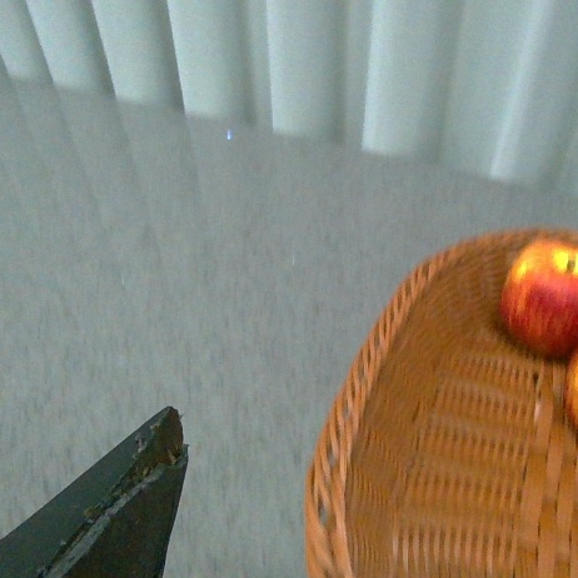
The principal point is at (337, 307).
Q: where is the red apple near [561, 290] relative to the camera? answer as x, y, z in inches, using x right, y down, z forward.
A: (5.2, -0.4, 11.6)
